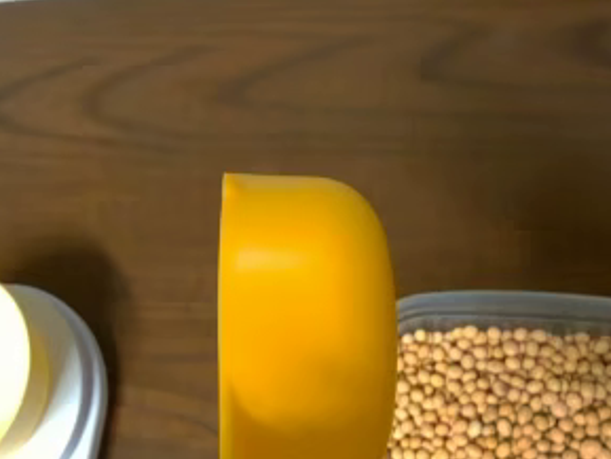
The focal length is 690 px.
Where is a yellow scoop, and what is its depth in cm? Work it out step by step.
Position in the image: (305, 261)
Edges: (220, 354), (394, 354)
Apparent size = 394 - 220 = 174 px
Real size ≈ 2.8 cm
Distance = focal length * real size / apparent size = 690 * 2.8 / 174 = 11.1 cm
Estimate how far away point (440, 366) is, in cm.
33.3
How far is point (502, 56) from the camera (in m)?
0.441
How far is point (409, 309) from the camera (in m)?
0.329
